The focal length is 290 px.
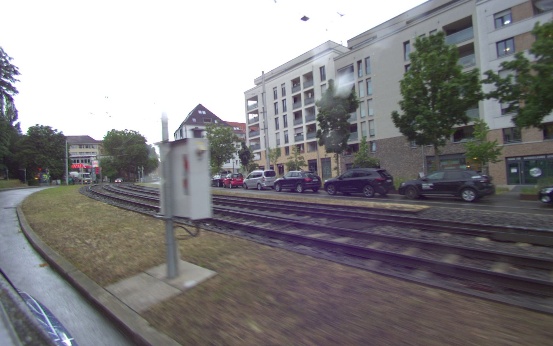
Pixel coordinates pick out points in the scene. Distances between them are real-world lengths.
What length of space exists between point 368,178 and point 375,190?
833 millimetres

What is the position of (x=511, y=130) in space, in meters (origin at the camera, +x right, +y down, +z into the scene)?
(23.74, -4.04, 28.51)

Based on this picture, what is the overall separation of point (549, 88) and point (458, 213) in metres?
7.43

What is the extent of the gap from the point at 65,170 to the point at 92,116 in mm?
60989

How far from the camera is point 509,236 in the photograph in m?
5.55

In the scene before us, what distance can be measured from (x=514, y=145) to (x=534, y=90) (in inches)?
795

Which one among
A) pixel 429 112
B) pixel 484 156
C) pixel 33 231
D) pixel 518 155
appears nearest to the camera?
pixel 33 231

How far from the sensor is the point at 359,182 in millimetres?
17074

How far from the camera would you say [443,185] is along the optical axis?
45.7 ft

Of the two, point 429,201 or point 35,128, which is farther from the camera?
point 35,128

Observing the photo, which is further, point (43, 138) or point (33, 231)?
point (43, 138)

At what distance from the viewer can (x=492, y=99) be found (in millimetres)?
14986

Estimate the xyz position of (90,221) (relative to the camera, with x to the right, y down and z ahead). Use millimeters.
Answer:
(-5194, 1370, 8191)

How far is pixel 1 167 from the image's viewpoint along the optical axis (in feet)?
193

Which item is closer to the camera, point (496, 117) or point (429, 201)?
point (429, 201)

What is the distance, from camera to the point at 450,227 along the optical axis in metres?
7.67

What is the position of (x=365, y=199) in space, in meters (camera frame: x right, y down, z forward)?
(5.47, 1.56, 16.96)

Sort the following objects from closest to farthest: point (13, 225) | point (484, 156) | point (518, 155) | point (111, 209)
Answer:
point (13, 225) → point (111, 209) → point (484, 156) → point (518, 155)

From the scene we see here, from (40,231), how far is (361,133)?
39554 mm

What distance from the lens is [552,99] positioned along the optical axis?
1213 centimetres

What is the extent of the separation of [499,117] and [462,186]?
2198cm

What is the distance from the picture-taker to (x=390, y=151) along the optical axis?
125 ft

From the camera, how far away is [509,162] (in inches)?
1130
